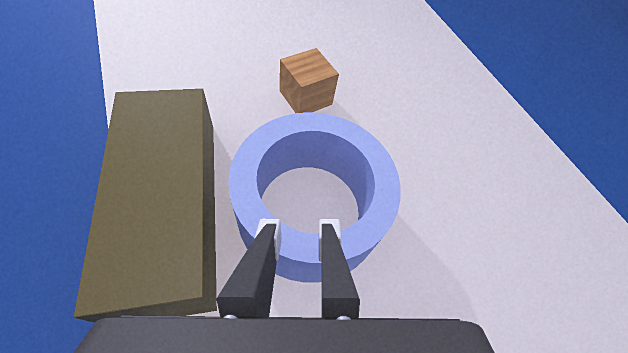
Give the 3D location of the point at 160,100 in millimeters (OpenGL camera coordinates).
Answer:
(-108, 54, -224)

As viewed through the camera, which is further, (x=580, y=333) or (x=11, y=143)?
(x=11, y=143)

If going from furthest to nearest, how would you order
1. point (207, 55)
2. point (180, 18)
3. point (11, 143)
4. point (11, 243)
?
point (180, 18) → point (207, 55) → point (11, 143) → point (11, 243)

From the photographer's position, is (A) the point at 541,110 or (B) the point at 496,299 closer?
(B) the point at 496,299

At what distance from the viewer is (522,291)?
0.23 meters

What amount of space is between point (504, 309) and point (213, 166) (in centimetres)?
23.6

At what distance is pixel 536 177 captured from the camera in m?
0.28

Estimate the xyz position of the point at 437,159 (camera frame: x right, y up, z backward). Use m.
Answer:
(0.110, 0.015, -0.282)

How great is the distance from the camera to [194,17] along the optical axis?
34.7cm

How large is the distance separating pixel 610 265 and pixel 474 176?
0.12m

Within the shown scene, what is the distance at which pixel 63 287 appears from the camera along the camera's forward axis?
19.9cm

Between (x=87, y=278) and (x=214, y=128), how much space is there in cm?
14.9

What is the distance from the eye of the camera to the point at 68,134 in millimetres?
256

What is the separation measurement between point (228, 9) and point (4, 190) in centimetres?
27.0

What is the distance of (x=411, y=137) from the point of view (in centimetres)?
29.2

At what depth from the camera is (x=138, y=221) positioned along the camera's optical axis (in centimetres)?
17.8

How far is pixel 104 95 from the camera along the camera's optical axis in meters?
0.28

